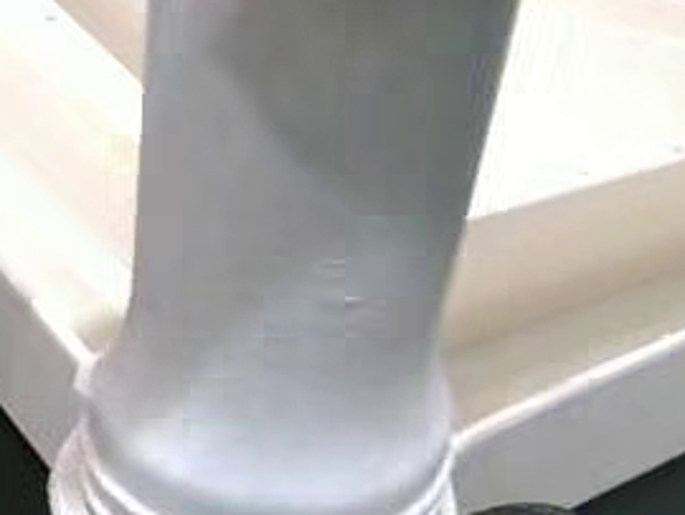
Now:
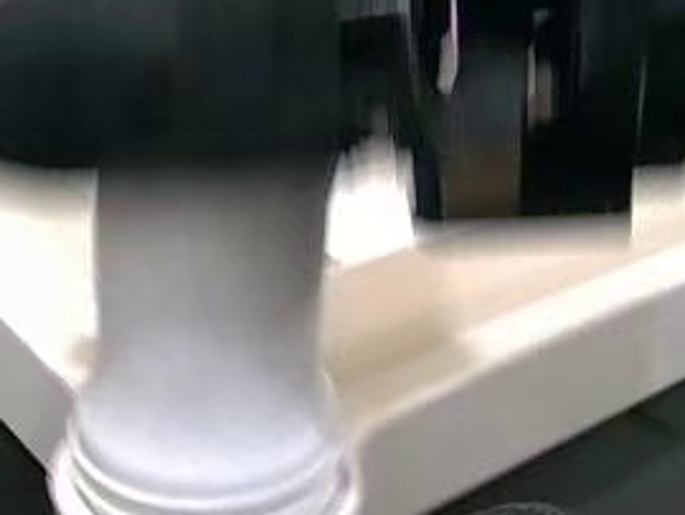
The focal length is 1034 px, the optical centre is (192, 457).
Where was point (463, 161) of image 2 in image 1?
moved
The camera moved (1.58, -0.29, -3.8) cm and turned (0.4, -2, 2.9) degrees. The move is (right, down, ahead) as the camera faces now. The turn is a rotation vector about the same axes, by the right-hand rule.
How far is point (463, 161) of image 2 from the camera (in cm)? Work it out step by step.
Same point in image 1: it moved, so can't triangulate
Depth ≈ 13.8 cm
